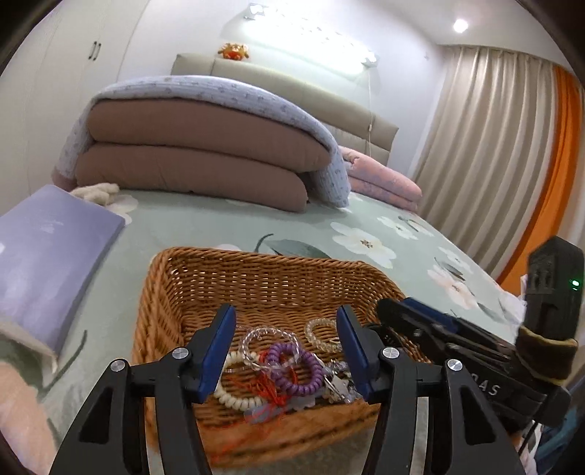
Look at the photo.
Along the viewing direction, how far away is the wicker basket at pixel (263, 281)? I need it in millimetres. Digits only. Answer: 247
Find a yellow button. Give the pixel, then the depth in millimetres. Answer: Yellow button not found.
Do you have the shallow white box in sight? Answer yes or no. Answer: No.
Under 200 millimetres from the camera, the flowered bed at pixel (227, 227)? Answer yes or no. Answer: No.
